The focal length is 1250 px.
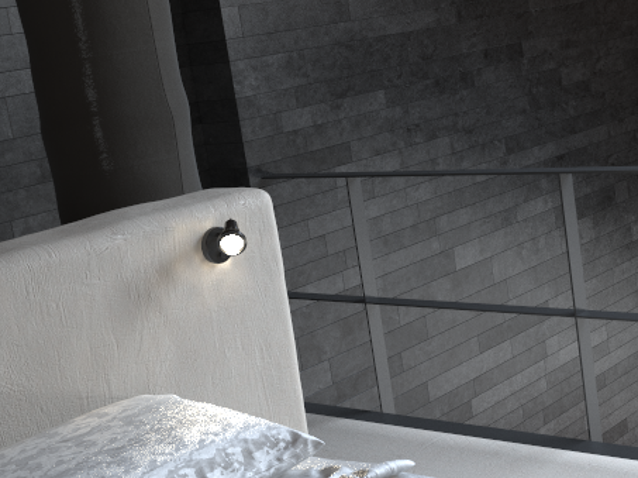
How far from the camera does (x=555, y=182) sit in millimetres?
6327

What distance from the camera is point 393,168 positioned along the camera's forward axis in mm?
5427

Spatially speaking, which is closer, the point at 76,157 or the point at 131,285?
the point at 131,285

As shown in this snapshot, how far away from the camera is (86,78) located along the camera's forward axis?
142 inches

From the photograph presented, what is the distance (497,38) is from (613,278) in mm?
1617

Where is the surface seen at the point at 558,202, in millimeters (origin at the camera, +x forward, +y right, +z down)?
(6352, 1232, -189)

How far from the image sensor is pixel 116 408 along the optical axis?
2543 millimetres

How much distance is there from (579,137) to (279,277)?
3.74m

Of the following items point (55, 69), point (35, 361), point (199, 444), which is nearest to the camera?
point (199, 444)

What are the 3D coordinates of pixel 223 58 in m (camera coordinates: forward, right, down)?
(4.77, -0.35, -0.68)

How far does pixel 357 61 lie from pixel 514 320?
64.3 inches

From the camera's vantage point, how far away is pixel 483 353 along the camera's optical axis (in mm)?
5915

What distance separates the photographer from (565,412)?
6.43 meters

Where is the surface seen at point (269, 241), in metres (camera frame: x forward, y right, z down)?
(3.07, -0.12, 0.01)

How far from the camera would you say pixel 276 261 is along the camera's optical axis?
309 cm

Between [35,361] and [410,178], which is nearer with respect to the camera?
[35,361]

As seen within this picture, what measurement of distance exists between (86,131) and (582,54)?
3.56m

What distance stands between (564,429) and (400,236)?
65.5 inches

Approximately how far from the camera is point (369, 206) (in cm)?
532

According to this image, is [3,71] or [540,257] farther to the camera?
[540,257]

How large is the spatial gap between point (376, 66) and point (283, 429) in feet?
10.1

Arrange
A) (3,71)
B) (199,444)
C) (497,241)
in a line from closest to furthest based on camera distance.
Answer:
1. (199,444)
2. (3,71)
3. (497,241)

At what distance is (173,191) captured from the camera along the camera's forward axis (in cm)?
373
